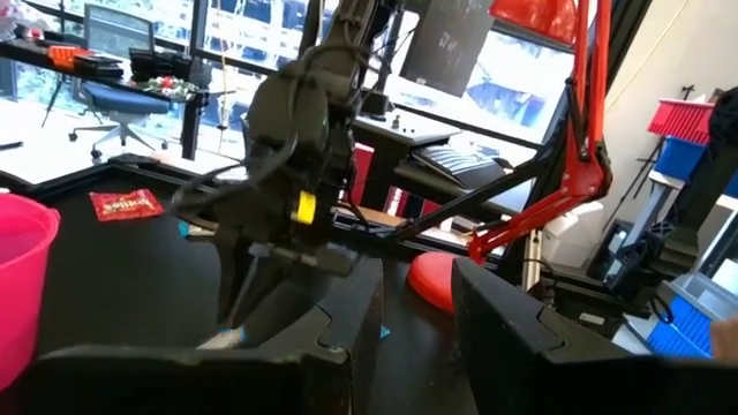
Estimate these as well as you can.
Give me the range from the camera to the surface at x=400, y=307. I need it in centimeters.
50.7 centimetres.
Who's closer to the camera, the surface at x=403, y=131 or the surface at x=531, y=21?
The surface at x=531, y=21.
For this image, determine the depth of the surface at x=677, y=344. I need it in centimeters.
217.0 centimetres.
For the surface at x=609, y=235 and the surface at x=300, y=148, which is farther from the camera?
The surface at x=609, y=235.
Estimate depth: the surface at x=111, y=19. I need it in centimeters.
274.9 centimetres.
